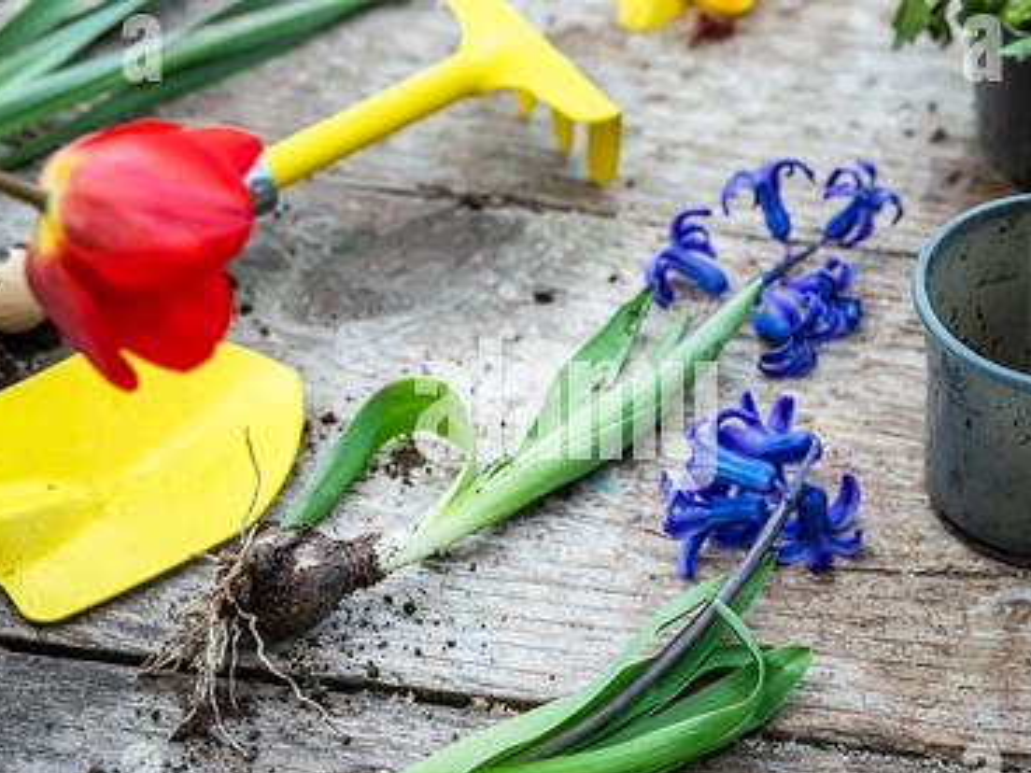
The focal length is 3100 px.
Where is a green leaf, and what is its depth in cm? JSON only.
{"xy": [603, 765], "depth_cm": 90.8}
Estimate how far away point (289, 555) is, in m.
0.96
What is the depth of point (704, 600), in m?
0.95
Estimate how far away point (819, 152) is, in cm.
116.9
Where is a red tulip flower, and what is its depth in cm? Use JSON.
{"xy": [144, 242], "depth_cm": 80.5}
